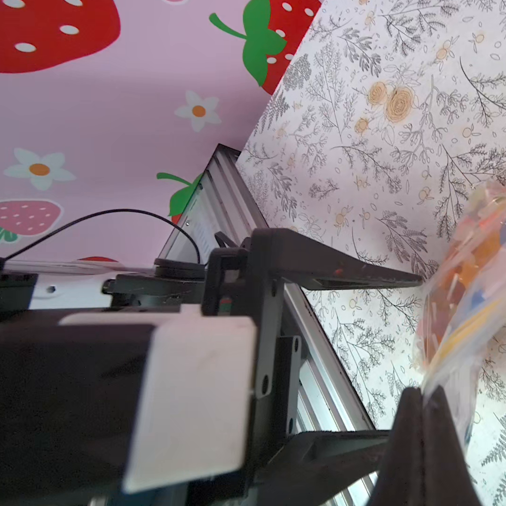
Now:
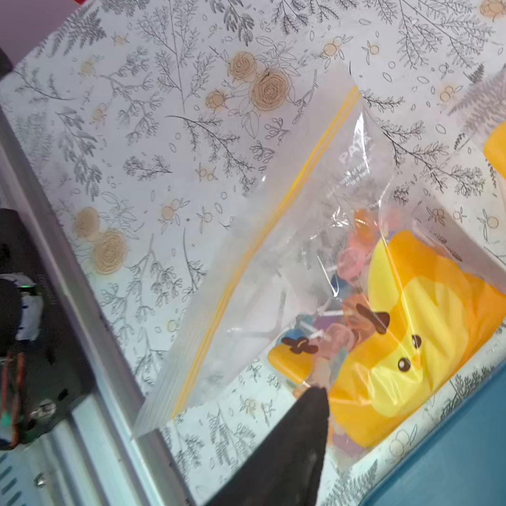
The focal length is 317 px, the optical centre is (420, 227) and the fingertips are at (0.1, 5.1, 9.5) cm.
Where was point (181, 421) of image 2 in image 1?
[367, 378]
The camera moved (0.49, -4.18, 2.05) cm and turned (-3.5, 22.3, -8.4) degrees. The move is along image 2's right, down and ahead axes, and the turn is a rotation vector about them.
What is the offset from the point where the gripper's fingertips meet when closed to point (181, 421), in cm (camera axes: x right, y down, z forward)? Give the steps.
Match in image 1: (367, 378)
Lens distortion: small
Without the rotation = (367, 378) rotated by (3.5, -22.3, 8.4) degrees = (203, 358)
Parallax in y = 358 − 421 = -63 px
Pixels from centre = 358 − 227 = 131 px
Depth = (focal length × move down − pixels from centre × move ahead) ÷ parallax = (317 × (-4.18) − 131 × 2.05) ÷ (-63) = (-1325.06 − 268.55) ÷ (-63) = -1593.61 ÷ (-63) = 25.3 cm
Right of the camera ≈ -19.1 cm
Down from the camera ≈ 14.5 cm
Offset = (right, down, depth) − fingertips = (-19.1, 14.5, 25.3) − (0.1, 5.1, 9.5) = (-19.2, 9.4, 15.8) cm
Between the fingers? no
